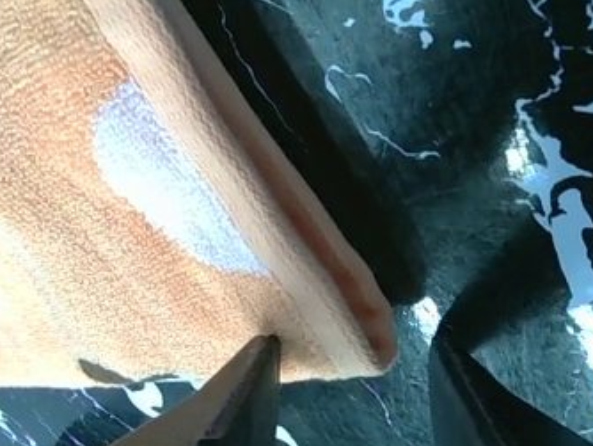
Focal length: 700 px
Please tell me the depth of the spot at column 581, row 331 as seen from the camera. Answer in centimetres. roughly 12.4 centimetres
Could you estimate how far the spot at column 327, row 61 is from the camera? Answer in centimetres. roughly 11.3 centimetres
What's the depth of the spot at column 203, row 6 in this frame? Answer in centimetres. roughly 11.8 centimetres
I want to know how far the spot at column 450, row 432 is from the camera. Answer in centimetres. roughly 11.0 centimetres
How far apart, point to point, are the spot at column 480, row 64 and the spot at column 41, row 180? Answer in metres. roughly 0.090 metres
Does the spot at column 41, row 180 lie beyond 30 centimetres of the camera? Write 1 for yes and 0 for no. 0
